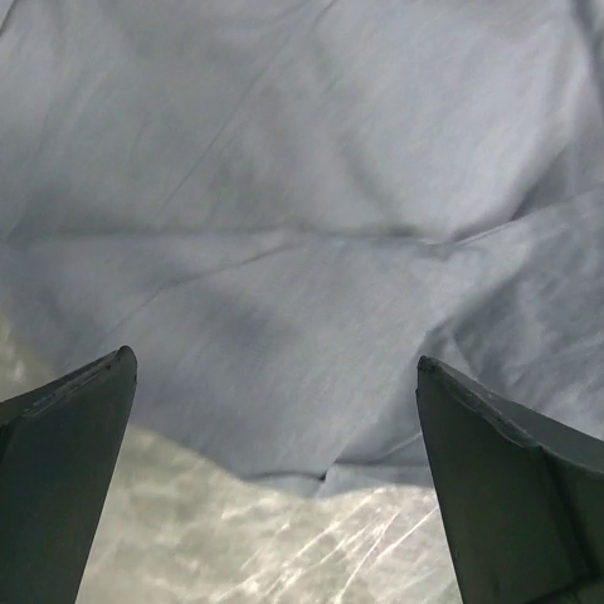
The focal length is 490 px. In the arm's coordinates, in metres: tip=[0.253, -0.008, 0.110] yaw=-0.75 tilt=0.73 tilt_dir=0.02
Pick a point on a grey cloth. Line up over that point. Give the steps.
Grey cloth: at (291, 198)
Spot straight below the gripper: (164, 271)
Error right in the picture ≈ 0.066 m
Error up in the picture ≈ 0.029 m
Picture right, in the arm's axes = (cos(yaw), sin(yaw)) = (cos(-0.75), sin(-0.75)) = (0.732, -0.682)
Picture up, in the arm's axes = (-sin(yaw), cos(yaw)) = (0.682, 0.732)
Move = error right × picture right + error up × picture up = 0.066 × (0.732, -0.682) + 0.029 × (0.682, 0.732) = (0.068, -0.024) m
Goal = tip + move = (0.253, -0.008) + (0.068, -0.024) = (0.321, -0.032) m
Distance to move = √(0.068² + (-0.024)²) = 0.072 m
Lined up before moving (within 0.02 m)? 0.072 ≥ 0.02, so no
